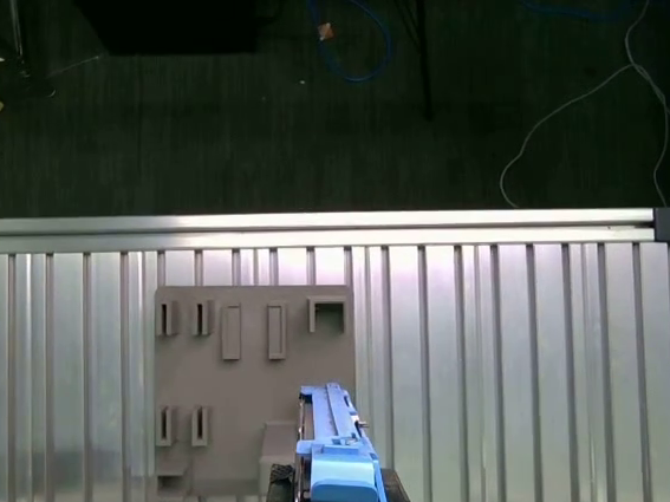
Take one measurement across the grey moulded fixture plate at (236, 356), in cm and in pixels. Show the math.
Actual span ≈ 21.5 cm
Edges: (255, 286), (255, 493)
Span in pixels = 493 - 286 = 207 px
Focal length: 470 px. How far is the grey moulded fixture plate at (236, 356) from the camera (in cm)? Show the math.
Depth = focal length · actual span / span in pixels = 470 · 21.5 / 207 = 48.8 cm
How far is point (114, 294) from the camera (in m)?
0.49
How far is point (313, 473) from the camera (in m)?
0.12
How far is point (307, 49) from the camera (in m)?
1.33
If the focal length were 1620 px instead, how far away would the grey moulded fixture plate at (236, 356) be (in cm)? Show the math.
Depth = focal length · actual span / span in pixels = 1620 · 21.5 / 207 = 168.3 cm
